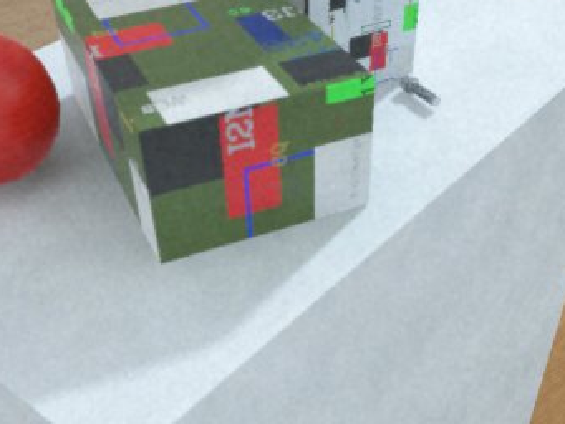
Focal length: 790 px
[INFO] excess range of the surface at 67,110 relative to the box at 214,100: 12.7 cm
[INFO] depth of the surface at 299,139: 32.4 cm
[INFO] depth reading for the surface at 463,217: 39.8 cm
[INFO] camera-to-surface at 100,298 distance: 31.3 cm
